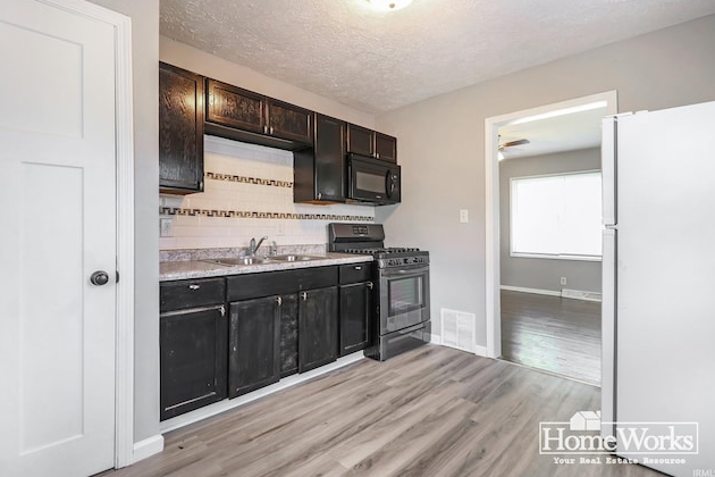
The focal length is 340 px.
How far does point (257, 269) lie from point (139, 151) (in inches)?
37.6

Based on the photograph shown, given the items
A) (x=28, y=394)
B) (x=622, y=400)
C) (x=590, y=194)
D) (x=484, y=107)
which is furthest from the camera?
(x=590, y=194)

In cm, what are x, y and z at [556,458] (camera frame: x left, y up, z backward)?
(-104, -115, -178)

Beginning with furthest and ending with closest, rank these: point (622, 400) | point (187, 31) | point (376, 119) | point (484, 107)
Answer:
point (376, 119), point (484, 107), point (187, 31), point (622, 400)

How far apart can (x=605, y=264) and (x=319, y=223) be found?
2.51 metres

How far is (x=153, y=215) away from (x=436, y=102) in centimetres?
294

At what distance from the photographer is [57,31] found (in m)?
1.53

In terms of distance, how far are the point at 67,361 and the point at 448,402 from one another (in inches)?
85.6

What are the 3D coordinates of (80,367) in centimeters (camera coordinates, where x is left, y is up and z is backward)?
(129, -60, -158)

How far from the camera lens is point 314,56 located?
2754 millimetres

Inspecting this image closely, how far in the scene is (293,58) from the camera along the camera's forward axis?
279cm

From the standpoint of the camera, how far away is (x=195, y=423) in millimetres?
2093

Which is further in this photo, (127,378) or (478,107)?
(478,107)

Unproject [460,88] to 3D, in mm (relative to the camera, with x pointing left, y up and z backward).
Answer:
(-1023, 1498, -3391)

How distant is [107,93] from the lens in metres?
1.66

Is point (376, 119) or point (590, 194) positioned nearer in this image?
point (376, 119)

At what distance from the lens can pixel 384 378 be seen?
2.72 m

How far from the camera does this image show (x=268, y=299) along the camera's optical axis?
92.4 inches

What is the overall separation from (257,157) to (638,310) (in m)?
2.89

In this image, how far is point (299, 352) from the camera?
2.55 metres

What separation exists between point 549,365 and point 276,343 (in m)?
2.36

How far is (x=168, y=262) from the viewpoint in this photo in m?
2.40
